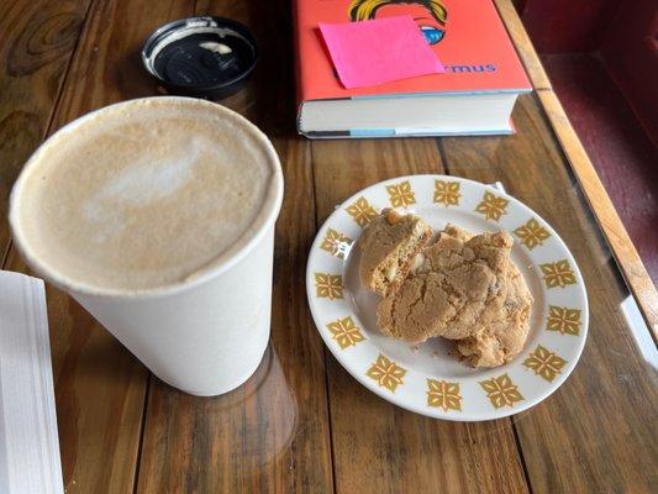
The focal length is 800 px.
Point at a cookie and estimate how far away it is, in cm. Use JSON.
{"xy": [457, 293], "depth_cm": 39.2}
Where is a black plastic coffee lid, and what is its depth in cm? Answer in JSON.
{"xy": [201, 56], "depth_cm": 53.8}
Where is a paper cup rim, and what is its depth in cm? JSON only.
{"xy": [194, 277], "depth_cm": 30.5}
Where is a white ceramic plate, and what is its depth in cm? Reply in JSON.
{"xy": [432, 358], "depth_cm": 41.1}
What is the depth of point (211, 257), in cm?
31.0
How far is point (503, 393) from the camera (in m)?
0.393
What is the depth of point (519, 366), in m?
0.402
